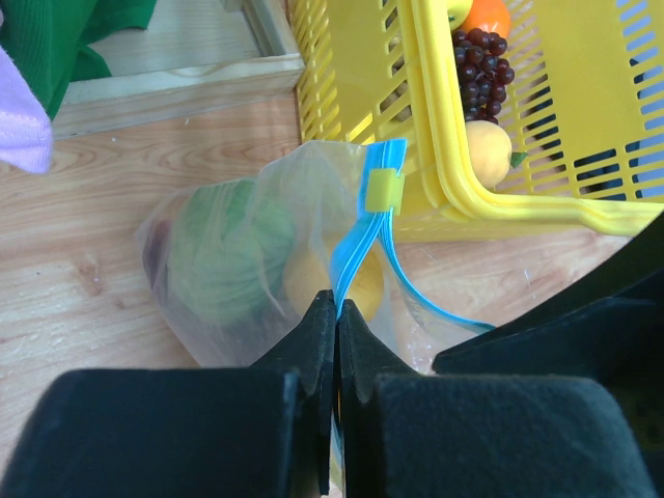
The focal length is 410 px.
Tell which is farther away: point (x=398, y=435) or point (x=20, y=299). Point (x=20, y=299).
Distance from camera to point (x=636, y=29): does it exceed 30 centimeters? Yes.
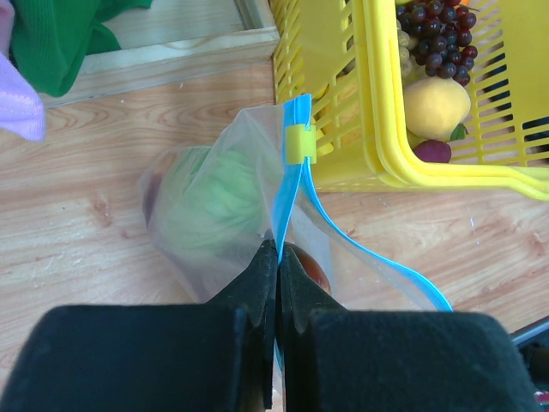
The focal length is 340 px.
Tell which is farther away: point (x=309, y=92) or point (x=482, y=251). Point (x=482, y=251).
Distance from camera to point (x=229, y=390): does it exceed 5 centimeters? No.
